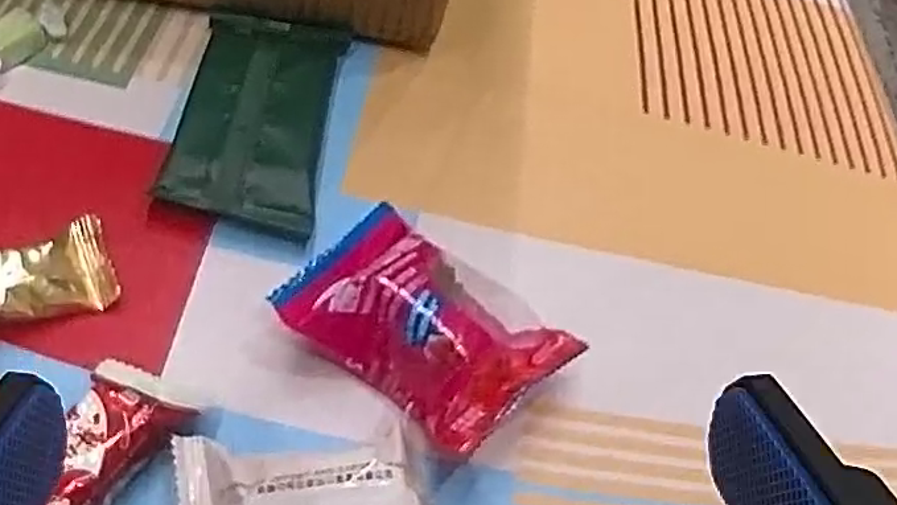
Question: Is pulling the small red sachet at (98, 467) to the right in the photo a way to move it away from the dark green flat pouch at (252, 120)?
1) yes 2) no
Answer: 2

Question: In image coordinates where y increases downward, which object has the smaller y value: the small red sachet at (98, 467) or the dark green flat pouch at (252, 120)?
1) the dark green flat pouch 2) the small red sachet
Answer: 1

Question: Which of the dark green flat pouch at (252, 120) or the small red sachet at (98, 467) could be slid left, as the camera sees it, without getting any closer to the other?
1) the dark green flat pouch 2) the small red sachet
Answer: 2

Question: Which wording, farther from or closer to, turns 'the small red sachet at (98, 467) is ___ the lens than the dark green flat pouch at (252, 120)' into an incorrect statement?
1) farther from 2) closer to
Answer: 1

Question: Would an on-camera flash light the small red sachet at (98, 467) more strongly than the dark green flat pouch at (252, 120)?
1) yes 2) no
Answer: 1

